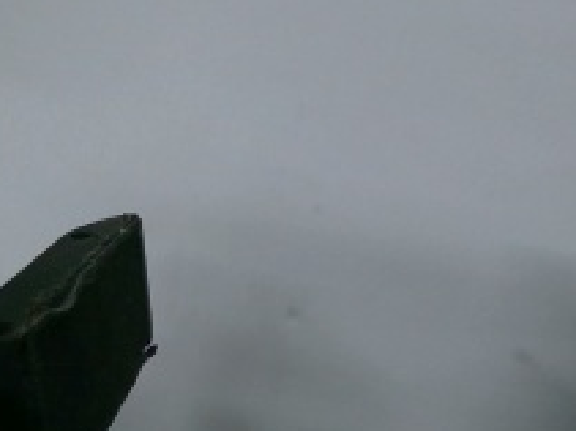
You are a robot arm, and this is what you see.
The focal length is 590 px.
From the lens, point 15,361 is about 6.5cm away.
Point 34,96 is at a depth of 17.5cm.
Point 574,410 is at a depth of 10.4cm.
